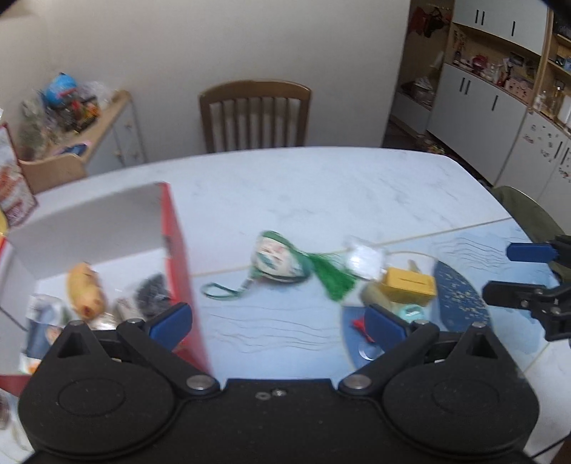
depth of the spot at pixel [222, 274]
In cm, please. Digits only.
33.6
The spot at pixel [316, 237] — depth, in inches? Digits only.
15.3
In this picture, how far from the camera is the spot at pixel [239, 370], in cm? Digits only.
25.4
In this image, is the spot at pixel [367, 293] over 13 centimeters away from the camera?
yes
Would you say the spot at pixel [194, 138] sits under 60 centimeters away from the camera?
no
